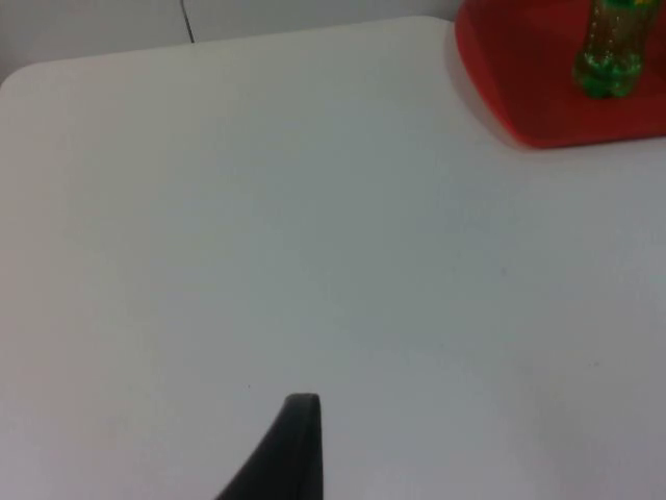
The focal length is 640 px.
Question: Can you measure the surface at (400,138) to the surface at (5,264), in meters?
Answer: 0.363 meters

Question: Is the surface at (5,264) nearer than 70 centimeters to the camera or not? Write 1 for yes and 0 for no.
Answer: 1

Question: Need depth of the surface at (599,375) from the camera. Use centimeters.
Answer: 43.7 centimeters

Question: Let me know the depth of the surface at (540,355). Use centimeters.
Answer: 44.9 centimeters

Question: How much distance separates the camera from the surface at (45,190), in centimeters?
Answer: 59.2 centimeters

